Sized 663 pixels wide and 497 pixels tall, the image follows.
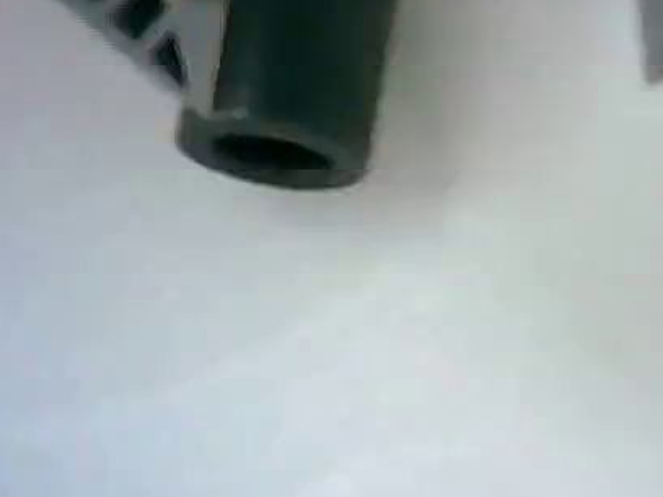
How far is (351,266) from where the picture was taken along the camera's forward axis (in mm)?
204

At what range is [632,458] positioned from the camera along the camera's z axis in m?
0.211

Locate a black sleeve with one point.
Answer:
(303, 8)

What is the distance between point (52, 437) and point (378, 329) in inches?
4.02

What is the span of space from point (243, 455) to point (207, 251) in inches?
2.46

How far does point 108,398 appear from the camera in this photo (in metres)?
0.222

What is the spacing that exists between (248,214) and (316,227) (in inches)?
0.75

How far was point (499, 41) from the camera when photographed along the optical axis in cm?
18.2

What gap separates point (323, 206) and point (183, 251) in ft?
0.135

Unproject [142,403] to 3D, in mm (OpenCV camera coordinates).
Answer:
(-55, 45, 221)

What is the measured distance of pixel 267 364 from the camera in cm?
21.4

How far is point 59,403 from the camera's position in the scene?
22.4cm

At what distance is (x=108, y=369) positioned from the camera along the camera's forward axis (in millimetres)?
219

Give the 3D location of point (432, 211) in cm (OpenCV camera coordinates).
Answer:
(2.7, -1.0, 19.7)

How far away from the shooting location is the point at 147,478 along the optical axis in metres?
0.227
